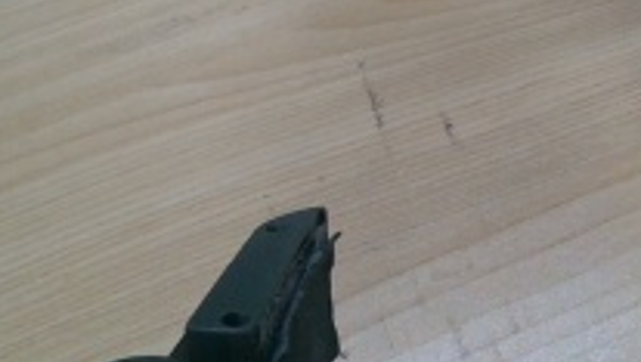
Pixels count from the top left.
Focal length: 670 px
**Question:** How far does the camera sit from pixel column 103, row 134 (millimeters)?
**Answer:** 259

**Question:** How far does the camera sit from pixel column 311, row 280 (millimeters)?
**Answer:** 91

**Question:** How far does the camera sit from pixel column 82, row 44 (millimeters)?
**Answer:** 285

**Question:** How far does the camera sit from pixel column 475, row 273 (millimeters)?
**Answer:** 193

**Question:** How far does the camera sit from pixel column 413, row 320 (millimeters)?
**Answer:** 192

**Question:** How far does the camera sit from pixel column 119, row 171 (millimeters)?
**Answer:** 249

